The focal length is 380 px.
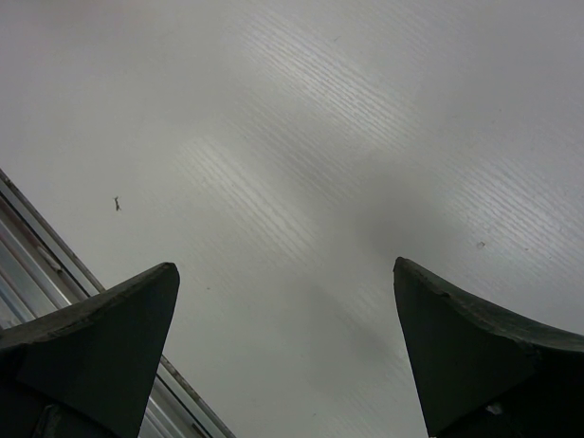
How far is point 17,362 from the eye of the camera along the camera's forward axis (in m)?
0.065

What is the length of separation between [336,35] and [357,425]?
10.70 inches

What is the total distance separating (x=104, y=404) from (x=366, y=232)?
191 mm

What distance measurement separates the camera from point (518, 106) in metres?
0.219

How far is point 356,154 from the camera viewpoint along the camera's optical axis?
0.253 metres

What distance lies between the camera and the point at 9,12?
365 millimetres

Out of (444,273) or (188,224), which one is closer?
(444,273)

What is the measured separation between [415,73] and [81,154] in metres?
0.292

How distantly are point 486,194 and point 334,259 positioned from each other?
0.106 metres

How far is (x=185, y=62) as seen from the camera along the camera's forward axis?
298 millimetres

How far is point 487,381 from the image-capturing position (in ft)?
0.245

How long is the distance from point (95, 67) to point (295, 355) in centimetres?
29.8

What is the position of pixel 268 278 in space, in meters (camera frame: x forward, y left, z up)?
(0.281, 0.017, -0.044)

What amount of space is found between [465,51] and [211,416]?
0.326 m

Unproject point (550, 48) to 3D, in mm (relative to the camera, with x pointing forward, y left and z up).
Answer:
(212, -149, 98)

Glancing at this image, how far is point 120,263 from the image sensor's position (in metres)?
0.330

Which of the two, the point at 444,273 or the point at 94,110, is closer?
the point at 444,273

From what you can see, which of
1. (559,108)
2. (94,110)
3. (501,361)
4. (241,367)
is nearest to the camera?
(501,361)

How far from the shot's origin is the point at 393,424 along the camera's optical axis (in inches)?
9.94

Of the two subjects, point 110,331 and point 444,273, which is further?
point 444,273

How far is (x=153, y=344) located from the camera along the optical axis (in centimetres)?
12.3

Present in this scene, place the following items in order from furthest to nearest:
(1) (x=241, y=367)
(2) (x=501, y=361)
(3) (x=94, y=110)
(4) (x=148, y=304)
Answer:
1. (3) (x=94, y=110)
2. (1) (x=241, y=367)
3. (4) (x=148, y=304)
4. (2) (x=501, y=361)

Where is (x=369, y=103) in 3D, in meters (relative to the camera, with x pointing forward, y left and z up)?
(0.249, -0.052, 0.077)
